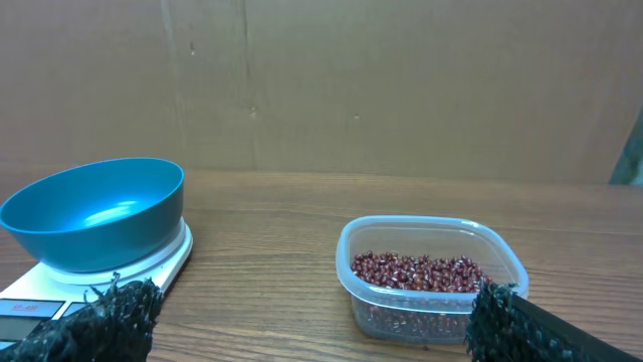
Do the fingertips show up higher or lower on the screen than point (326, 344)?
In the picture, the fingertips appear higher than point (326, 344).
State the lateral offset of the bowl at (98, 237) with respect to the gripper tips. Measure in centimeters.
For the bowl at (98, 237): 19.8 centimeters left.
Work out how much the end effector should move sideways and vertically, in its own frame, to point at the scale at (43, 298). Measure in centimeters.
You'd move 26.6 centimeters left and 16.2 centimeters down.
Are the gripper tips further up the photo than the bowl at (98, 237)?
No.
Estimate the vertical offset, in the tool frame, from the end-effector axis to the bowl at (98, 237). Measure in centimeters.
Go 9.7 centimeters down.
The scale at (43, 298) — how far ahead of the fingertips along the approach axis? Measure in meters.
Estimated 0.162 meters.
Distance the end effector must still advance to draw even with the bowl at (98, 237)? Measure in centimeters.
Still 16.9 centimeters.
